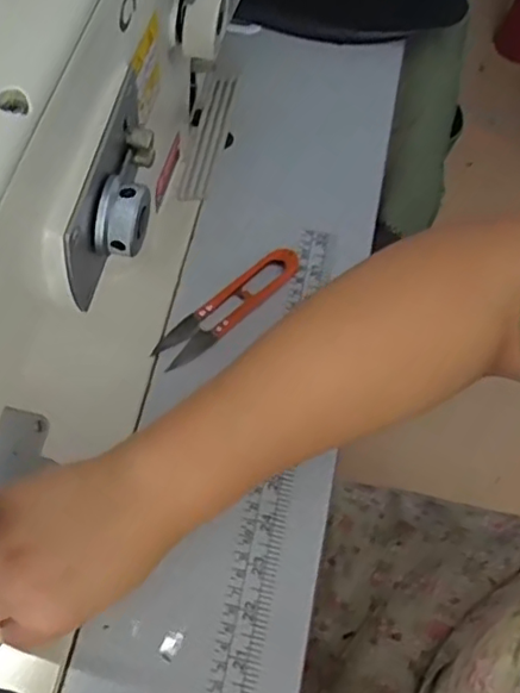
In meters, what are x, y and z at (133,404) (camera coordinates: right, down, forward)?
(-0.083, 0.038, 0.438)

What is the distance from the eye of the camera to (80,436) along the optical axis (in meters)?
0.41

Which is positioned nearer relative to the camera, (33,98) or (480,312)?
(33,98)

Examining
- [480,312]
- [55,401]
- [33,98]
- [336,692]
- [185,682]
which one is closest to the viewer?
[33,98]

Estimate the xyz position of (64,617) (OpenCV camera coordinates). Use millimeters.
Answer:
(-89, 124, 298)

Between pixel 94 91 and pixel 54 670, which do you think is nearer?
pixel 94 91

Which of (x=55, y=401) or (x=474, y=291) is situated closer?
(x=474, y=291)

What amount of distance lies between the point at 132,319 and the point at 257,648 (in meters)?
0.22

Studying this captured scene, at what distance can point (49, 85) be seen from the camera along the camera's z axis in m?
0.24

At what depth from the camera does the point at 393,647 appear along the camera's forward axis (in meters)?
0.53

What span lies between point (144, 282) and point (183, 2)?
0.17 meters

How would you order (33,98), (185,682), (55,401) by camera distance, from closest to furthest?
(33,98) < (185,682) < (55,401)

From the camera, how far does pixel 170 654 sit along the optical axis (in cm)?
36.9

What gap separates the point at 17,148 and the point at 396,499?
48.5cm

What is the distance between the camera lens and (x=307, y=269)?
0.48m

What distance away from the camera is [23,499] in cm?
30.8

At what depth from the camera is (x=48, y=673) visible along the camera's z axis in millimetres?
355

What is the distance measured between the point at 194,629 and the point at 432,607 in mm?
242

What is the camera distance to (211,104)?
1.481ft

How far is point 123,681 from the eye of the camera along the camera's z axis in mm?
360

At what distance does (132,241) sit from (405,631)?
1.268ft

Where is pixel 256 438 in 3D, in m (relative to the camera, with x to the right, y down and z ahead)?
(-0.002, 0.044, 0.324)

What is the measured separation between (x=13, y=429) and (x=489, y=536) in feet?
1.30
